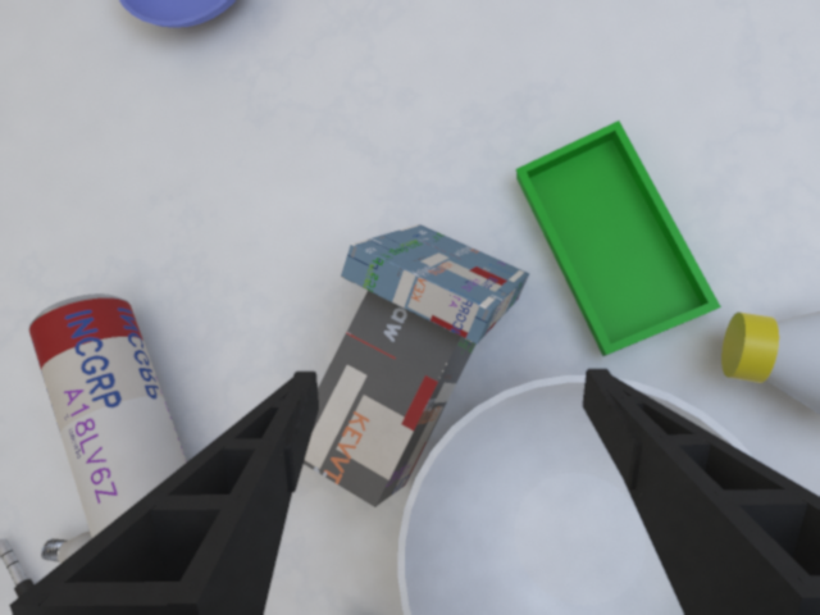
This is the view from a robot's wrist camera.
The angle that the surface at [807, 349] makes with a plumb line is 65°.
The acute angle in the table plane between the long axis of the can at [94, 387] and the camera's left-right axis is 64°.
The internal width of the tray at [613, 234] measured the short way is 4.9 cm.
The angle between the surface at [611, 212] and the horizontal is 0°.
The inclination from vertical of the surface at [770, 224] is 90°.
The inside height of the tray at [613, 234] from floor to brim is 1.1 cm.
